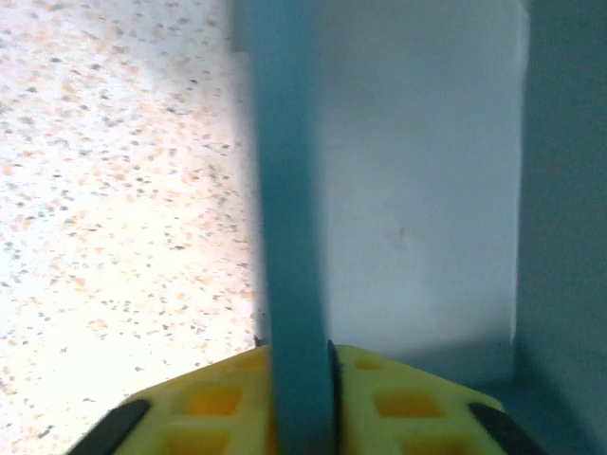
Prompt: How far from the camera would you say the point at (172, 238) is?
Response: 165 millimetres

Prompt: Checking: how far is the point at (46, 357) from my camera right now?
Response: 164 millimetres

Prompt: What distance separates the point at (112, 65) from the camera?
Response: 150 millimetres

Prompt: Find the real distance, not the image one, between the point at (482, 141) and the point at (46, 357).
Response: 223 millimetres

Prompt: Report the depth value at the point at (367, 149).
Response: 166 millimetres

